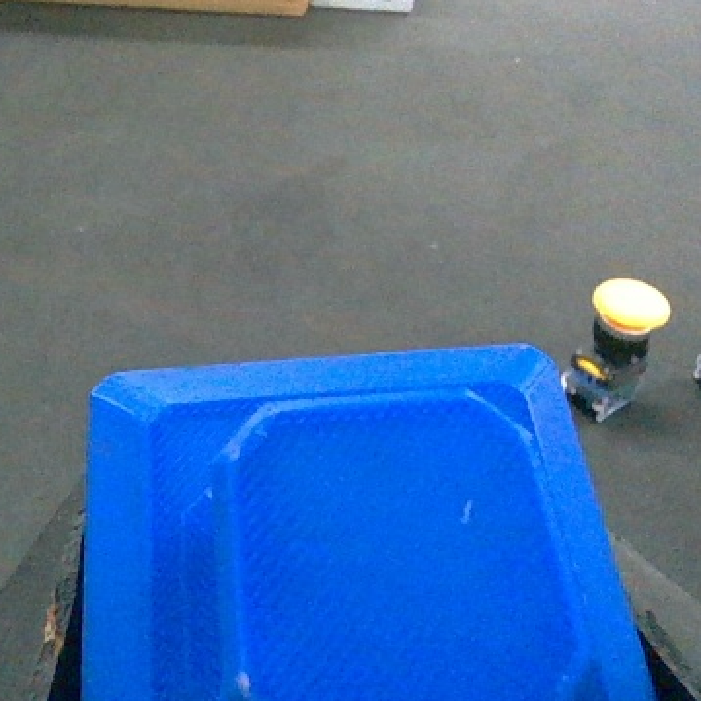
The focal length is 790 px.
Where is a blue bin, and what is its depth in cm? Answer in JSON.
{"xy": [347, 553], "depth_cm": 6.5}
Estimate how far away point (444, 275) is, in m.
0.593
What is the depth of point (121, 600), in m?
0.066
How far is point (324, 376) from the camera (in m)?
0.073
